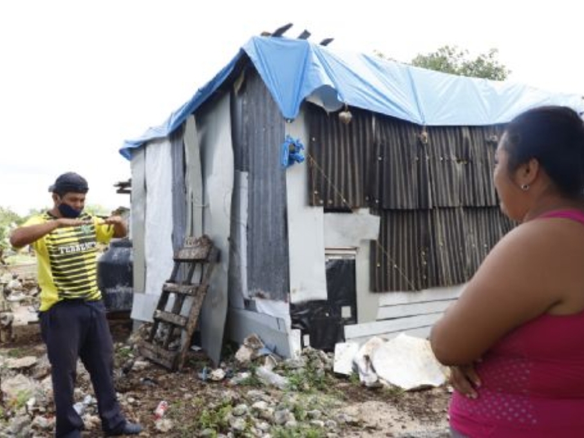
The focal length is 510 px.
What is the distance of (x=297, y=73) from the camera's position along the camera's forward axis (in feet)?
18.3

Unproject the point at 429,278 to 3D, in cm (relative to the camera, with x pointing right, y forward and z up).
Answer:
(178, 660, -77)

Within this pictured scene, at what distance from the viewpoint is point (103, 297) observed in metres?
8.97

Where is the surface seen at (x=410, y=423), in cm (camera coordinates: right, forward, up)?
(100, 433, -173)

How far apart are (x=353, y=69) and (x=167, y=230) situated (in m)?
4.08

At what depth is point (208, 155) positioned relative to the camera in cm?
729

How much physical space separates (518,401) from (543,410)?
0.06 metres

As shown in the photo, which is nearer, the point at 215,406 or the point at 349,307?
the point at 215,406

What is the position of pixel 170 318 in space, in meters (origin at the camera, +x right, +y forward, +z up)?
(-1.51, 6.44, -1.24)

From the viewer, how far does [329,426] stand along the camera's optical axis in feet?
13.4

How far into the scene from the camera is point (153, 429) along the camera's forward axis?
4212 millimetres

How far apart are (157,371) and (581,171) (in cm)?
563

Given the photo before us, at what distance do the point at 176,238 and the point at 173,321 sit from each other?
193cm

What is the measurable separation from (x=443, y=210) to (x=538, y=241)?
230 inches

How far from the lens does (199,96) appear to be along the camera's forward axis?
269 inches

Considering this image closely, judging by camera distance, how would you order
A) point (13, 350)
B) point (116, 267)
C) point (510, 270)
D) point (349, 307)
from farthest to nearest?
point (116, 267), point (13, 350), point (349, 307), point (510, 270)

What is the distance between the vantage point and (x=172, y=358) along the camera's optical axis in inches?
235

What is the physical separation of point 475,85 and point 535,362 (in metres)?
6.69

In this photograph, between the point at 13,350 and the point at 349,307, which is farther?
the point at 13,350

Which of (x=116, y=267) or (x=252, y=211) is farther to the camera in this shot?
(x=116, y=267)

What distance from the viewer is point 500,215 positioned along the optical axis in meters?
7.42

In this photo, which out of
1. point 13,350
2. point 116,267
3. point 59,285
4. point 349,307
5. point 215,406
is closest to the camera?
point 59,285

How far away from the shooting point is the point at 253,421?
4.15 meters
